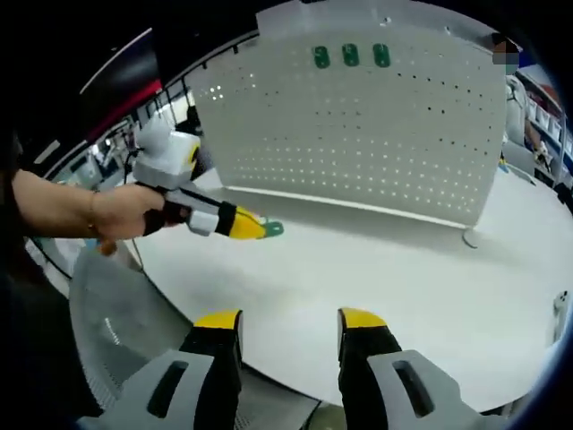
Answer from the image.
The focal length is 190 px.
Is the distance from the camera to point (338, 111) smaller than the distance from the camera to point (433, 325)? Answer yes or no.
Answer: No
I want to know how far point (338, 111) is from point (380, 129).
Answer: 8.1 cm
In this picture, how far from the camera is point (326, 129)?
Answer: 32.5 cm
